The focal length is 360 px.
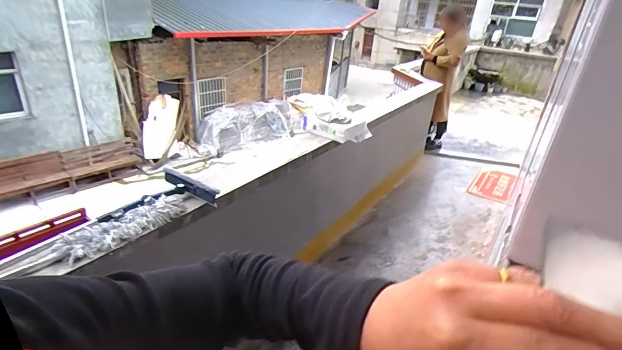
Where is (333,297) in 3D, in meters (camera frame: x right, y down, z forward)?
(0.017, 0.092, 0.275)

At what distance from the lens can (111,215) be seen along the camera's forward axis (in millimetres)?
1101

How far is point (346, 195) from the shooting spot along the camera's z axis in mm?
2585

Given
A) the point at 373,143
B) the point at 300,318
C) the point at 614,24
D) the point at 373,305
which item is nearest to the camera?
the point at 614,24

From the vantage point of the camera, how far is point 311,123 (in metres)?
2.054

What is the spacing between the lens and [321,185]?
7.356ft

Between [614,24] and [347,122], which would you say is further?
[347,122]

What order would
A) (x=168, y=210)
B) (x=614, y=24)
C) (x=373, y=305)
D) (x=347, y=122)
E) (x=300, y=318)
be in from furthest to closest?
(x=347, y=122), (x=168, y=210), (x=300, y=318), (x=373, y=305), (x=614, y=24)

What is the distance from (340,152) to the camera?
6.761 feet

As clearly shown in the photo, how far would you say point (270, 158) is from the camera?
1.701 metres

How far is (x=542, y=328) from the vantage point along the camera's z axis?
177mm

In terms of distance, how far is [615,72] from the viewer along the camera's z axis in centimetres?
17.6

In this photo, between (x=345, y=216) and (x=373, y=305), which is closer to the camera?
(x=373, y=305)

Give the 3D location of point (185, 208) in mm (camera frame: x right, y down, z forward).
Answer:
(-431, 115, 1251)

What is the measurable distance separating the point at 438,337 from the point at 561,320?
5.8 cm

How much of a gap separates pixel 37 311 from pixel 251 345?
1710 mm

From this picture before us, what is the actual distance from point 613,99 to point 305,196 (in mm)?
2073

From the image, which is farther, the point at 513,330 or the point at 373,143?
the point at 373,143

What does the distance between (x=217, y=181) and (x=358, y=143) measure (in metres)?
0.918

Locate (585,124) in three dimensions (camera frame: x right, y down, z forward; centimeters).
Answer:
(14.4, -2.6, 19.1)

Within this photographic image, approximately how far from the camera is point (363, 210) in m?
2.773

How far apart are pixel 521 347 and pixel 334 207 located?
7.969 ft

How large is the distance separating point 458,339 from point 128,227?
1118mm
